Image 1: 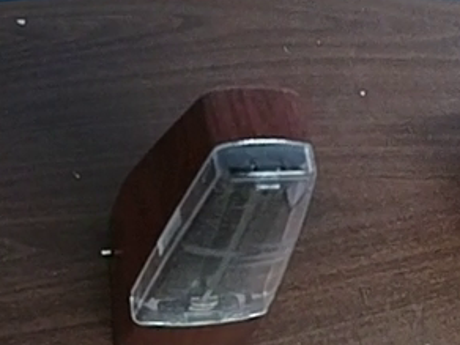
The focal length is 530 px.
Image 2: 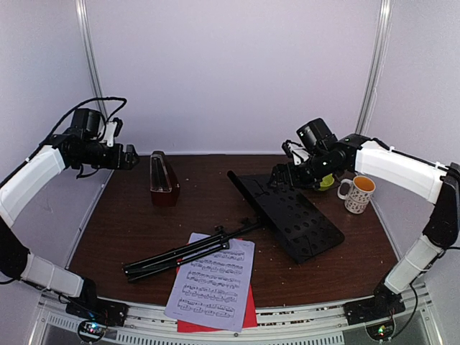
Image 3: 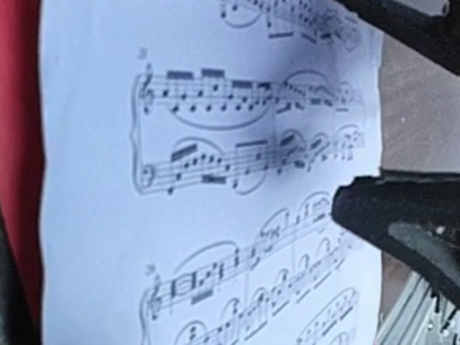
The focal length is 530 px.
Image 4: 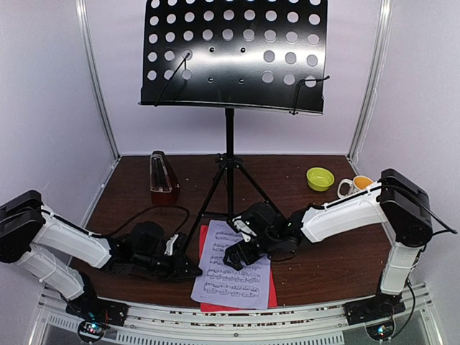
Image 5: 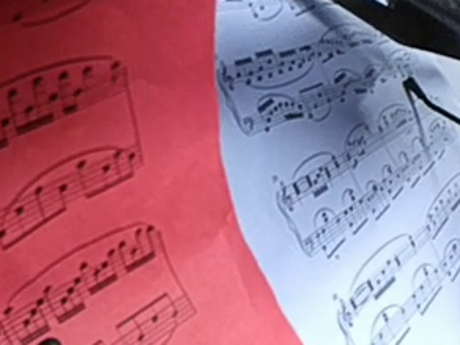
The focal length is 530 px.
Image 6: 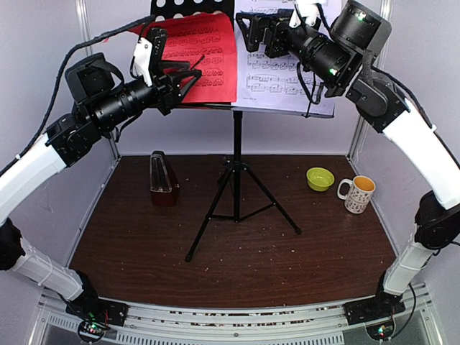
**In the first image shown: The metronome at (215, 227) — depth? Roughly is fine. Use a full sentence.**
The z-distance from the camera to the metronome at (215, 227) is 0.20 meters.

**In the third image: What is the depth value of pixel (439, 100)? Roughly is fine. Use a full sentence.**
The camera sees pixel (439, 100) at a depth of 0.41 meters.

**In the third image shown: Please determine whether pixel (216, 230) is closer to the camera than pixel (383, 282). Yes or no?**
yes

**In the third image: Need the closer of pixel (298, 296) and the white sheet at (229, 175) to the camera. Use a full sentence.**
Between pixel (298, 296) and the white sheet at (229, 175), the one that comes first in depth is the white sheet at (229, 175).

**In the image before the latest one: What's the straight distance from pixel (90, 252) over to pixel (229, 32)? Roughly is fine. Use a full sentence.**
The Euclidean distance from pixel (90, 252) to pixel (229, 32) measures 0.10 meters.

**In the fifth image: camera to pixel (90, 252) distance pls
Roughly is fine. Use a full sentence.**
Judging by eye, pixel (90, 252) is 0.13 meters from the camera.

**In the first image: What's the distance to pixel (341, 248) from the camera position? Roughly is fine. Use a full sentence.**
Measured from the camera, pixel (341, 248) is 0.40 meters away.

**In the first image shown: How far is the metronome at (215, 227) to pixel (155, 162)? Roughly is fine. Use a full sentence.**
A string stretched from the metronome at (215, 227) to pixel (155, 162) would measure 0.06 meters.

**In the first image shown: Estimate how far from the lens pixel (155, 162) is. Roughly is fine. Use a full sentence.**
From where the picture was taken, pixel (155, 162) is about 0.24 meters away.

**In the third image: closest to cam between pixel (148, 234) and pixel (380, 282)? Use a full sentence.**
Between pixel (148, 234) and pixel (380, 282), the one more in the foreground is pixel (148, 234).

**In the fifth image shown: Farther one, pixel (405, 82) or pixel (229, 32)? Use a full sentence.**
Comparing how far pixel (405, 82) and pixel (229, 32) are from the camera, the farther is pixel (405, 82).

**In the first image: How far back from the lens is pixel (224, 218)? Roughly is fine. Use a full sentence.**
The depth of pixel (224, 218) is 0.20 meters.

